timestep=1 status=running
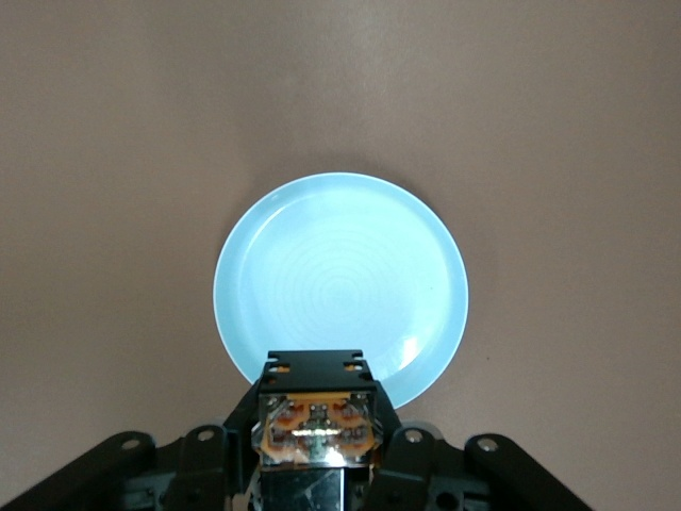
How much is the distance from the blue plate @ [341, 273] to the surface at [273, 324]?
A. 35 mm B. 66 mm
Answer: B
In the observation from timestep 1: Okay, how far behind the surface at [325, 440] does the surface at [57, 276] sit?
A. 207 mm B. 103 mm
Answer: A
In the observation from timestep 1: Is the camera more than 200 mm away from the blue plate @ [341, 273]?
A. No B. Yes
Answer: B
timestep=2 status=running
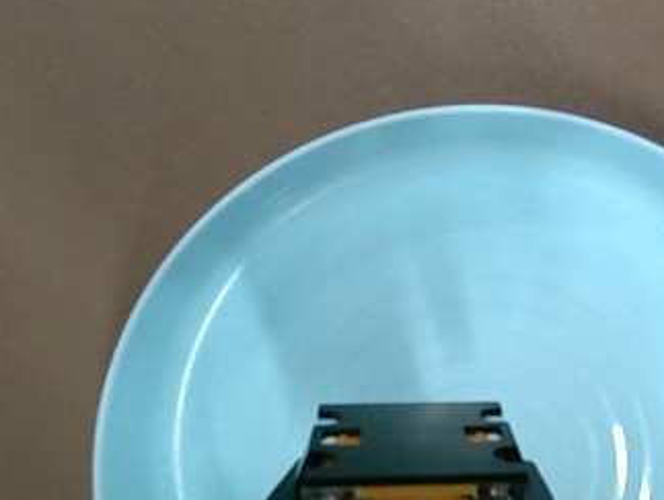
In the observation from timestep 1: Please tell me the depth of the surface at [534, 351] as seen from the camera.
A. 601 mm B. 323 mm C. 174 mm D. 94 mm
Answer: B
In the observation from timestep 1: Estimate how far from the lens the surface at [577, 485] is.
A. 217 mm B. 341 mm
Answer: B
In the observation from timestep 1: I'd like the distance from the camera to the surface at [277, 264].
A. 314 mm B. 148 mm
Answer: A
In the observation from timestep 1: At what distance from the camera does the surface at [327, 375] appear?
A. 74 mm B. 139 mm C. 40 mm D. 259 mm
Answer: B
